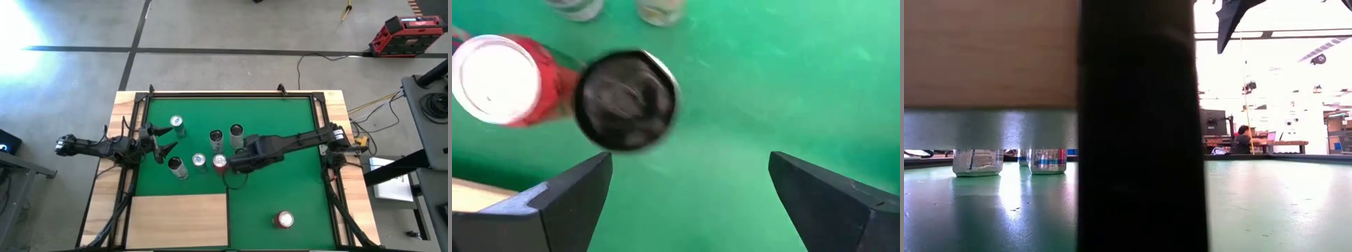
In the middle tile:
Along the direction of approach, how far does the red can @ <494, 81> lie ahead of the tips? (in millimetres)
Estimated 49 millimetres.
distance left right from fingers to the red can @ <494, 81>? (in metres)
Estimate: 0.127 metres left.
